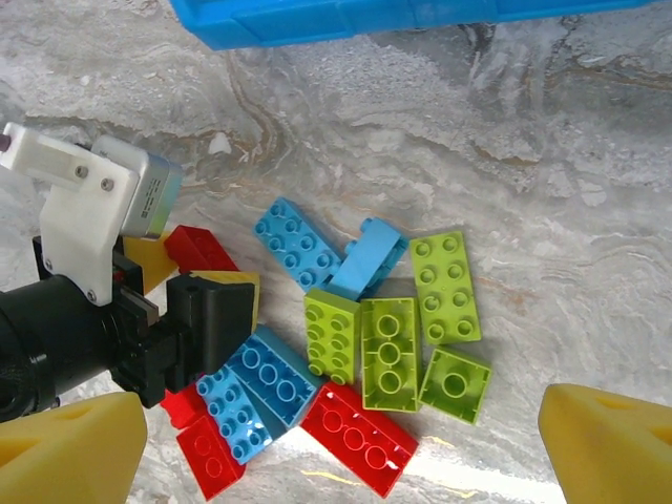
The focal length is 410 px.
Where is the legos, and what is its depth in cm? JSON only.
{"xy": [389, 352], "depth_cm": 24.1}
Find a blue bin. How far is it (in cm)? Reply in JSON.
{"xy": [315, 19], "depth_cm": 24.6}
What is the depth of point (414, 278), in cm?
25.5
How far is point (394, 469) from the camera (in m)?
0.230
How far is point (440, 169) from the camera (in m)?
0.255
